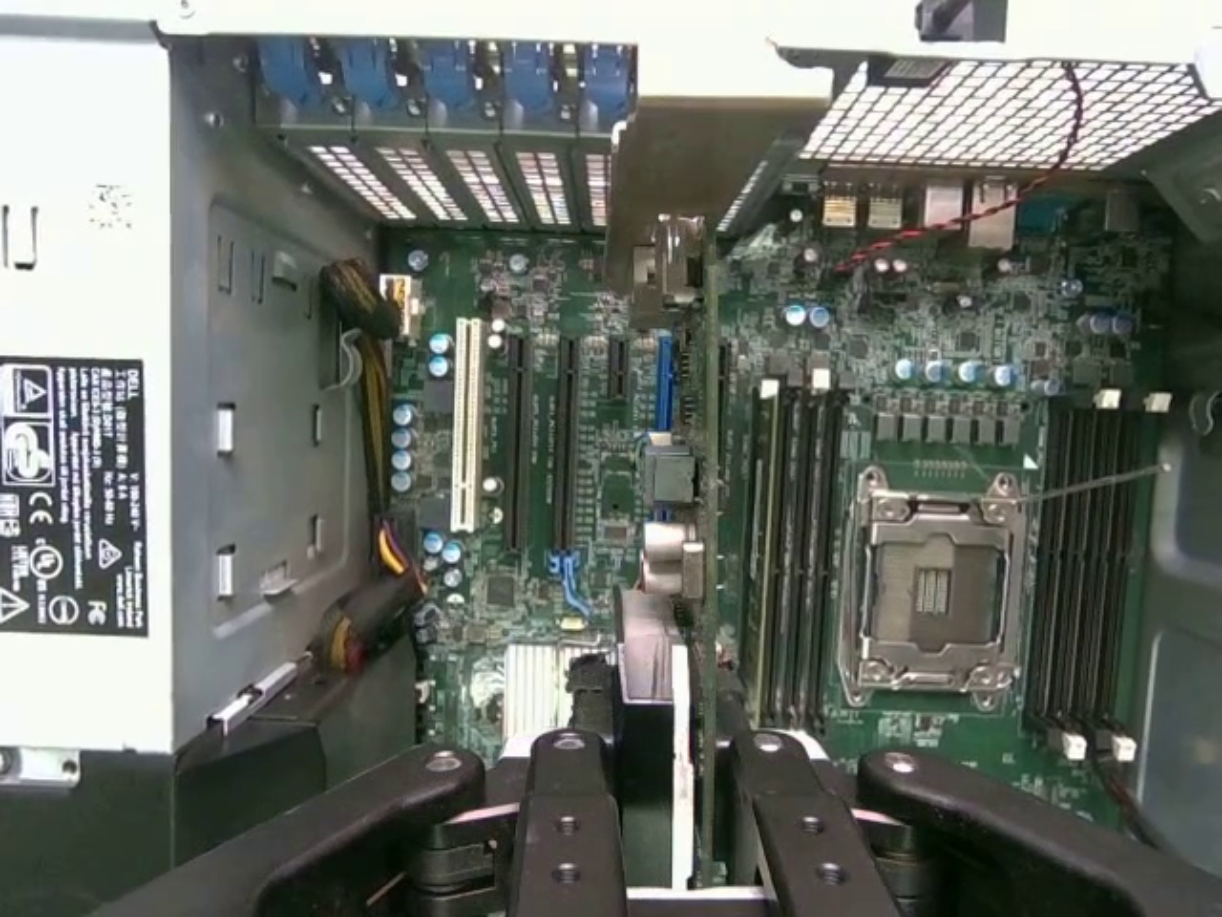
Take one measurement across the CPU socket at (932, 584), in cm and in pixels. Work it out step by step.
Physical size ≈ 8.3 cm
Edges: (927, 690), (938, 494)
Size in pixels = √((938 − 927)² + (690 − 494)²) = 196 px
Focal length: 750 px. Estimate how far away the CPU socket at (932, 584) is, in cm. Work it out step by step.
Distance = focal length × physical size ÷ size in pixels = 750 × 8.3 ÷ 196 = 31.8 cm
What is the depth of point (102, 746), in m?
0.18
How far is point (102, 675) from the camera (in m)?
0.17
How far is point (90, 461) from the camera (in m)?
0.17
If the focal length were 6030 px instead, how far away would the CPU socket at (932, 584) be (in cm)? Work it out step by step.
Distance = focal length × physical size ÷ size in pixels = 6030 × 8.3 ÷ 196 = 255.4 cm
